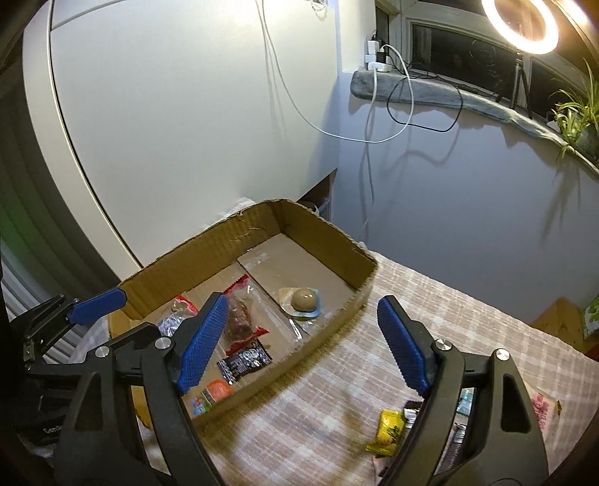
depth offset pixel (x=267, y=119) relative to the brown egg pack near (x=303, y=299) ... 17.6 cm.
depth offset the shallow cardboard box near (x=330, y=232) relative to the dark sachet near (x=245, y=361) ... 5.8 cm.
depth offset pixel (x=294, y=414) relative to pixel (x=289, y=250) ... -14.1 cm.
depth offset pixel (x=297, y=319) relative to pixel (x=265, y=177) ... -24.7 cm.
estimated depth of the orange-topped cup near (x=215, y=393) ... 15.6 cm.
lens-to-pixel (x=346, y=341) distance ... 21.5 cm.
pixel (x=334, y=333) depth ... 21.9 cm.
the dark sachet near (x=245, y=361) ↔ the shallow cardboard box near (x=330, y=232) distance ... 16.0 cm.
